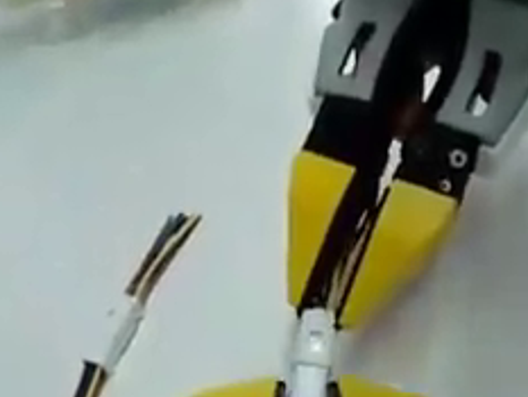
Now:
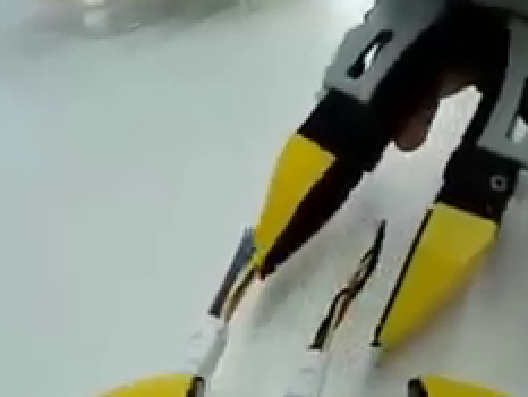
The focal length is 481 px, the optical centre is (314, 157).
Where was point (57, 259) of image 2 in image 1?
[11, 259]
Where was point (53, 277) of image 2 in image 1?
[7, 275]
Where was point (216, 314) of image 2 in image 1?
[137, 299]
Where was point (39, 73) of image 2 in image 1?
[3, 85]
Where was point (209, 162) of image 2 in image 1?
[148, 159]
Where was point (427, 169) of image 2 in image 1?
hidden
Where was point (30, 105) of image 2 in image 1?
out of view
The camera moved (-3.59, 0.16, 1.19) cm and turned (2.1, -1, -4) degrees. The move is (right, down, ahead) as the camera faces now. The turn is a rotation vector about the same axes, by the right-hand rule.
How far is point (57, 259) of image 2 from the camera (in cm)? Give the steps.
In image 1: (11, 259)
Lens distortion: too large to triangulate
Depth by eye ≈ 19.2 cm
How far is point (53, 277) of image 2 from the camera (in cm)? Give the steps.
In image 1: (7, 275)
Lens distortion: too large to triangulate
Depth by eye ≈ 18.1 cm
